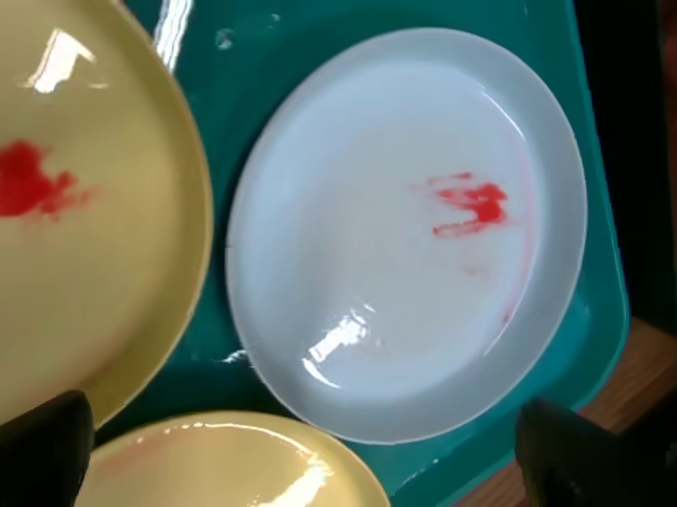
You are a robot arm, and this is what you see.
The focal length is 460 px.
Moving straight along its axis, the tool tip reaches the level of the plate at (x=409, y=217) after 0.135 metres.
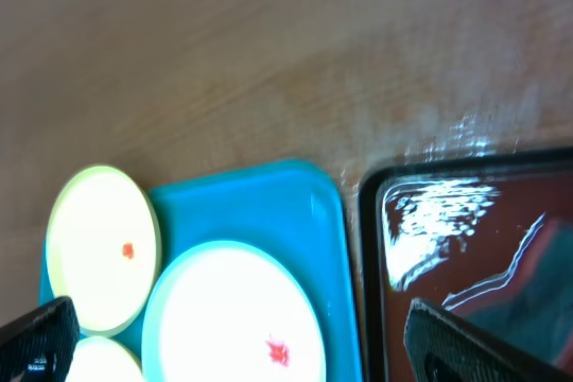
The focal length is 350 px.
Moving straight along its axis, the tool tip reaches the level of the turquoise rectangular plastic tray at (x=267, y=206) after 0.218 metres.
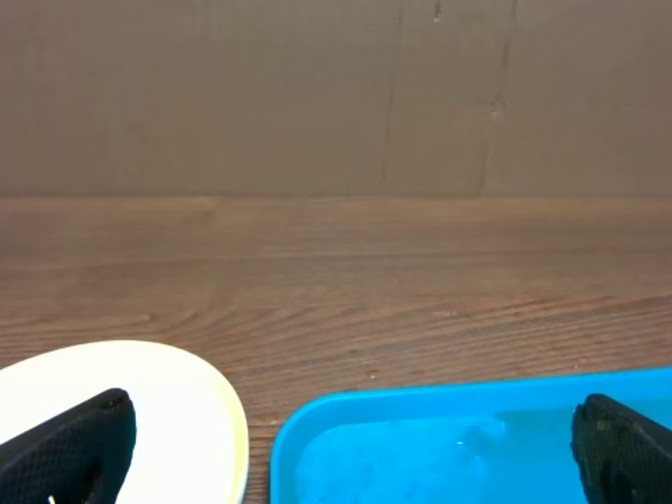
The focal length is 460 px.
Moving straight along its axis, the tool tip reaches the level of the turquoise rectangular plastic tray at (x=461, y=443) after 0.134 metres.
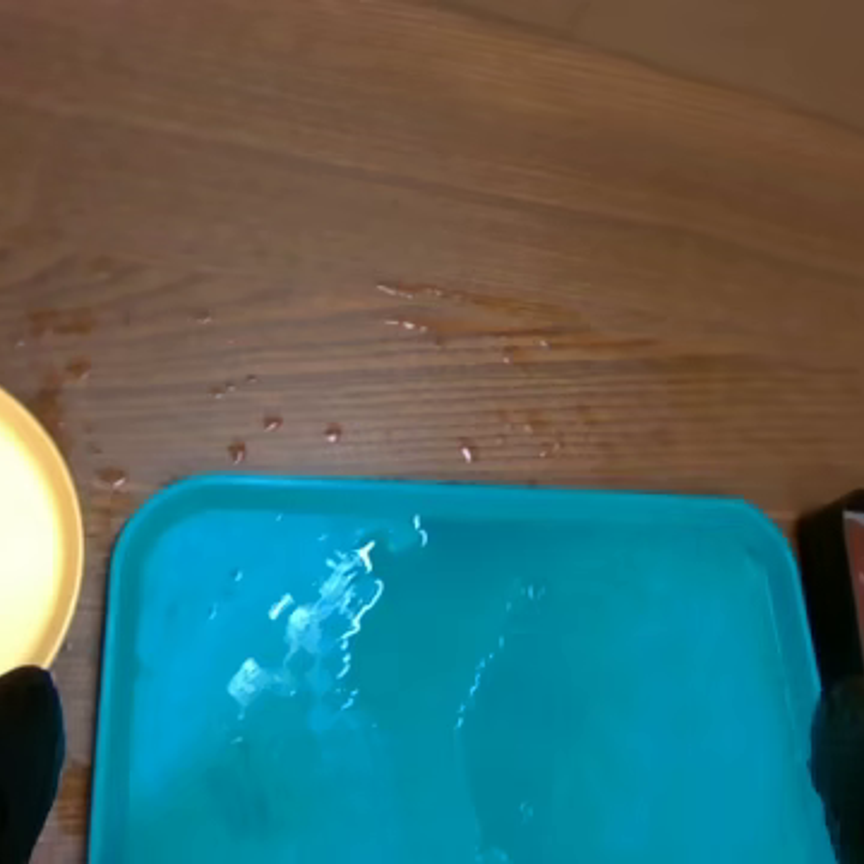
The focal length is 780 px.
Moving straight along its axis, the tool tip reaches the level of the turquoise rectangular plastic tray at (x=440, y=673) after 0.239 metres.
